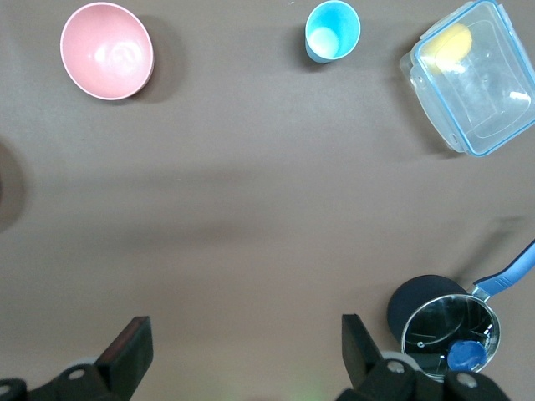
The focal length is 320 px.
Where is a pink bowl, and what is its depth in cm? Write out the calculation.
Pixel: (104, 45)
Edge pixels: (67, 70), (147, 30)
Apparent span = √((147 − 67)² + (70 − 30)²) = 89 px
True span ≈ 13.8 cm
Depth = focal length × true span / apparent span = 320 × 13.8 / 89 = 49.6 cm
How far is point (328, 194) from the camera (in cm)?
58.3
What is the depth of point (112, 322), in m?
0.630
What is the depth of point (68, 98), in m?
0.547
